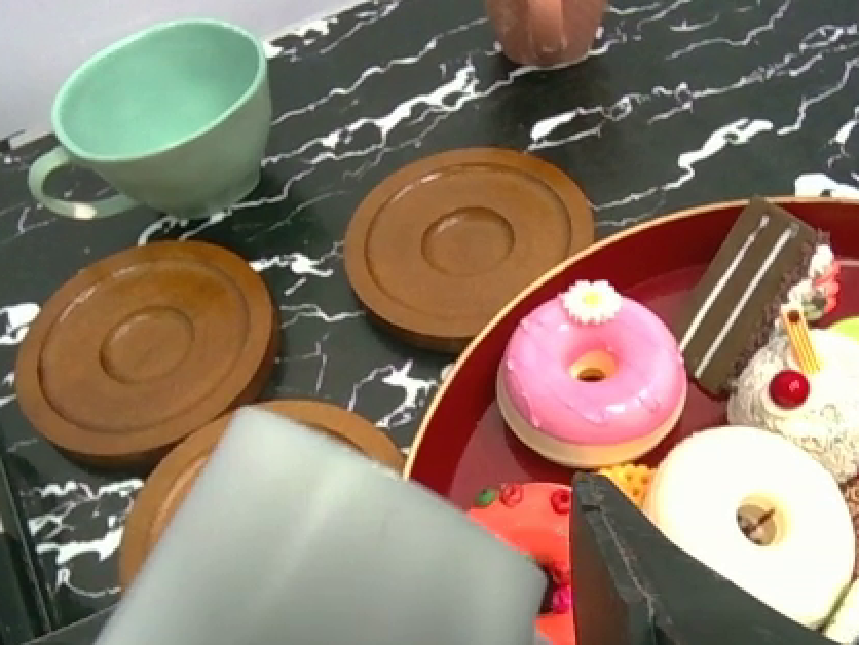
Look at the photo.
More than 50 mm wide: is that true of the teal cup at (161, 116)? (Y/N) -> Y.
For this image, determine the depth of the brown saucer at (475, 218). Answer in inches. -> Approximately 15.7 in.
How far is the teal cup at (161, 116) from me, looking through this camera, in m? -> Approximately 0.421 m.
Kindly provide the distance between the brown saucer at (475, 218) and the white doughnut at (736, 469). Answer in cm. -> They're about 17.4 cm apart.
